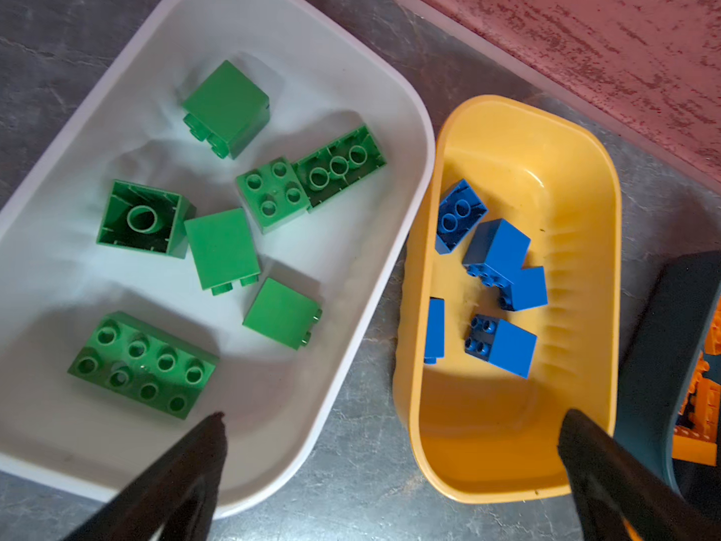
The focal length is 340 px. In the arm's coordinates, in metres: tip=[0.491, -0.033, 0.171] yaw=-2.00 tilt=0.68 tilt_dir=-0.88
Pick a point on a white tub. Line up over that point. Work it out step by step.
White tub: at (24, 299)
Where the gripper would land: (326, 357)
Gap right in the image ≈ -0.147 m
Gap up in the image ≈ 0.033 m
Image right, in the arm's axes = (cos(yaw), sin(yaw)) = (cos(-2.00), sin(-2.00)) = (-0.416, -0.909)
Image up, in the arm's axes = (-sin(yaw), cos(yaw)) = (0.909, -0.416)
Move = gap right · image right + gap up · image up = -0.147 · (-0.416, -0.909) + 0.033 · (0.909, -0.416) = (0.091, 0.120) m
Target = tip + move = (0.491, -0.033) + (0.091, 0.120) = (0.582, 0.087) m
Length of the move = √(0.091² + 0.120²) = 0.151 m
Lined up to begin with (within 0.02 m)? 0.151 ≥ 0.02, so no
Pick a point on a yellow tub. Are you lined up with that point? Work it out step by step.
Yellow tub: at (482, 419)
Where the gripper would land: (326, 357)
Gap right in the image ≈ 0.136 m
Gap up in the image ≈ -0.063 m
Image right, in the arm's axes = (cos(yaw), sin(yaw)) = (cos(-2.00), sin(-2.00)) = (-0.416, -0.909)
Image up, in the arm's axes = (-sin(yaw), cos(yaw)) = (0.909, -0.416)
Move = gap right · image right + gap up · image up = 0.136 · (-0.416, -0.909) + (-0.063) · (0.909, -0.416) = (-0.114, -0.097) m
Target = tip + move = (0.491, -0.033) + (-0.114, -0.097) = (0.377, -0.130) m
Length of the move = √((-0.114)² + (-0.097)²) = 0.150 m
Lined up (within 0.02 m)? 0.150 ≥ 0.02, so no
